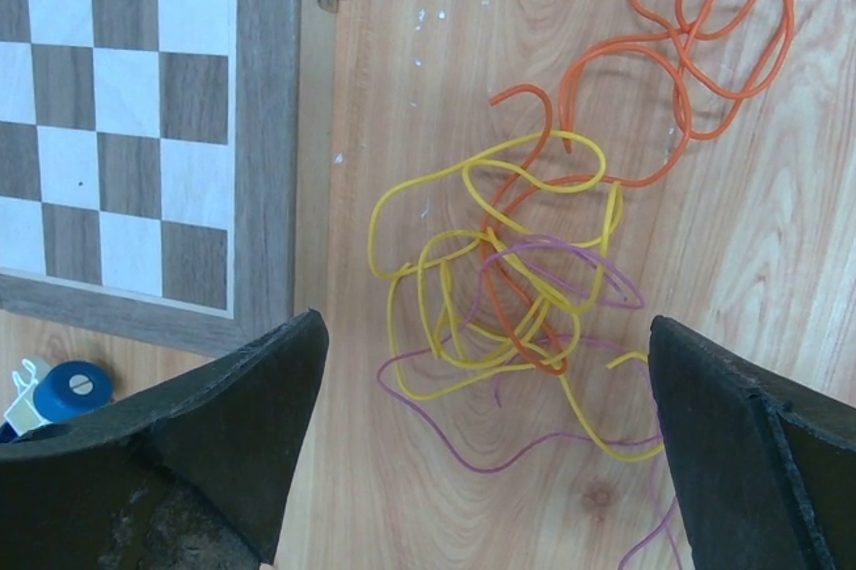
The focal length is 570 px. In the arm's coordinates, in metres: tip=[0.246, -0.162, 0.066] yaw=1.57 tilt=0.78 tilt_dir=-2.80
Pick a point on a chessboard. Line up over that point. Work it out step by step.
Chessboard: pixel (92, 164)
Going straight down, the gripper lands at: (530, 290)
Error right in the picture: about -0.170 m
Error up in the picture: about 0.041 m
Picture right, in the arm's axes = (cos(yaw), sin(yaw)) = (cos(1.57), sin(1.57)) = (0.001, 1.000)
Picture up, in the arm's axes = (-sin(yaw), cos(yaw)) = (-1.000, 0.001)
Move = error right * picture right + error up * picture up = -0.170 * (0.001, 1.000) + 0.041 * (-1.000, 0.001) = (-0.041, -0.170) m
Target = tip + move = (0.246, -0.162) + (-0.041, -0.170) = (0.205, -0.332) m
Length of the move = sqrt((-0.041)^2 + (-0.170)^2) = 0.175 m
Lined up before the move (within 0.02 m)? 0.175 >= 0.02, so no
